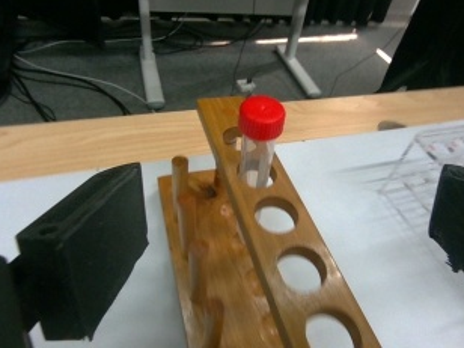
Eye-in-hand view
> Of the two, the red cap located at (262,113) and the wooden tube rack located at (244,311), which is closest to the camera?
the red cap
> Could you tell me the width of the red cap located at (262,113)?
1.9 centimetres
